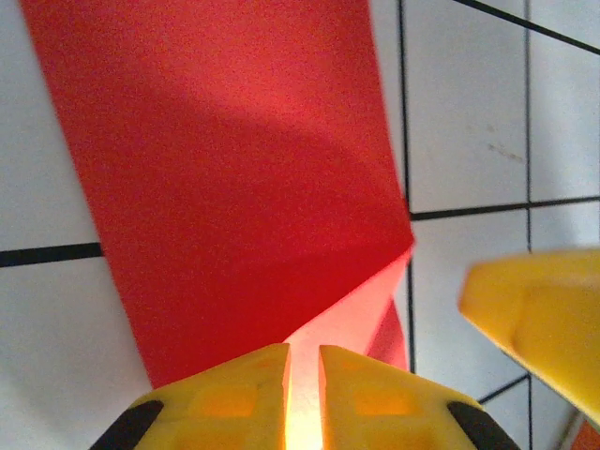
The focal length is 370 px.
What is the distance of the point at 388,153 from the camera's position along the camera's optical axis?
0.152m

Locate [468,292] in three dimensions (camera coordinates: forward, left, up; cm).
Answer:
(10.3, -4.7, -1.8)

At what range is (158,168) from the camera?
0.105m

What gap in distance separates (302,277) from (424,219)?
6.7 cm

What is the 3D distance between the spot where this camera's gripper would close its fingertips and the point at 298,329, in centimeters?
3.8

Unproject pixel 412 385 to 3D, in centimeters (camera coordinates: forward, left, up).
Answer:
(7.0, -2.2, -3.0)

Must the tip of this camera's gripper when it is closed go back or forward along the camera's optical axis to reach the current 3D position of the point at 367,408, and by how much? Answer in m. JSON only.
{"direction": "back", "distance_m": 0.027}

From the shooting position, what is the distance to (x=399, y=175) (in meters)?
0.155

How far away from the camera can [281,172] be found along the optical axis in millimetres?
126

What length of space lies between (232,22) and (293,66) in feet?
0.078

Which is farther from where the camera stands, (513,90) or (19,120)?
(513,90)

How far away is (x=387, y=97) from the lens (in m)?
0.150

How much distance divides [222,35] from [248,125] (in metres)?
0.028

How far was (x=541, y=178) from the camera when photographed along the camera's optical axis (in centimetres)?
21.8

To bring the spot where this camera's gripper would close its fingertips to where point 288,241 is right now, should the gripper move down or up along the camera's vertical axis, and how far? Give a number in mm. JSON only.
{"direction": "up", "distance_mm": 29}

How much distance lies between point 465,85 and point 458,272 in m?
0.090

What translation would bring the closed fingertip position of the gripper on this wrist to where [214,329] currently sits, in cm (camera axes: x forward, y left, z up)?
(2.1, 2.8, 0.2)

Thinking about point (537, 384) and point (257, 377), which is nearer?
point (257, 377)

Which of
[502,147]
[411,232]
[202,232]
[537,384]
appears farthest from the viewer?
[537,384]

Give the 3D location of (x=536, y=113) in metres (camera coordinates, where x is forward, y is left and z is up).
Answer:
(0.212, -0.138, 0.066)

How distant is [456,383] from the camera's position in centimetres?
18.1

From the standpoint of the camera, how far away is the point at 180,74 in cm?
10.7

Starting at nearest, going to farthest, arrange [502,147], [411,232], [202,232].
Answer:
1. [202,232]
2. [411,232]
3. [502,147]

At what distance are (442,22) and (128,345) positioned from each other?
18.1 cm

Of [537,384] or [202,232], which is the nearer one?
[202,232]

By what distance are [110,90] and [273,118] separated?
0.160 ft

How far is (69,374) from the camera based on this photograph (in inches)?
3.75
